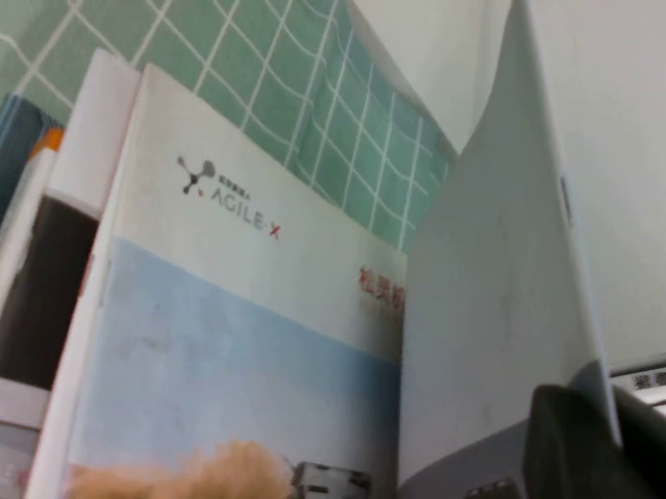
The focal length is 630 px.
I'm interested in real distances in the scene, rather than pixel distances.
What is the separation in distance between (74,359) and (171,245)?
4.7 cm

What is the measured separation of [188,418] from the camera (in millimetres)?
183

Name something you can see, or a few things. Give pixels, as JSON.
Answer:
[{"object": "held sheet", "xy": [489, 301]}]

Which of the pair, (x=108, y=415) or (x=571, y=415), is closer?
(x=571, y=415)

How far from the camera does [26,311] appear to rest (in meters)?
0.155

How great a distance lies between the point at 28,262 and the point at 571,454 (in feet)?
0.432

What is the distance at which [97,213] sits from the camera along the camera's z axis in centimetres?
17.7

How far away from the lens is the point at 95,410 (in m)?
0.159

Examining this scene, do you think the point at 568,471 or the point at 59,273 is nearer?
the point at 568,471

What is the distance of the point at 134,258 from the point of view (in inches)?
7.08

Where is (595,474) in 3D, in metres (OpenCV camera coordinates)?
(0.035, 0.028, 0.082)

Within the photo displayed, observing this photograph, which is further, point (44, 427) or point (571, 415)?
point (44, 427)

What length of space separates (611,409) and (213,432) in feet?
0.401

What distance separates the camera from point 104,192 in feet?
0.593

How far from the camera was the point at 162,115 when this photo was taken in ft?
0.666

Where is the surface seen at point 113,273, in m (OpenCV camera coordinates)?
(-0.058, 0.005, 0.173)

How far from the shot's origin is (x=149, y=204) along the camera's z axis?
18.9cm

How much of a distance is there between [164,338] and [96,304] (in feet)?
0.077
